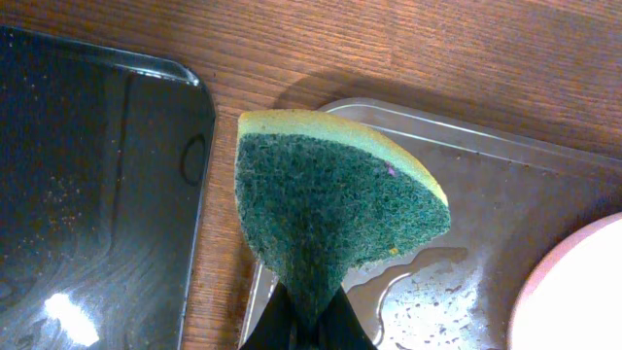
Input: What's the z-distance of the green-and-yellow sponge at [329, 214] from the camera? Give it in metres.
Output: 0.08m.
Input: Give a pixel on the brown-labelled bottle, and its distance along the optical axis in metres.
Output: No brown-labelled bottle visible.
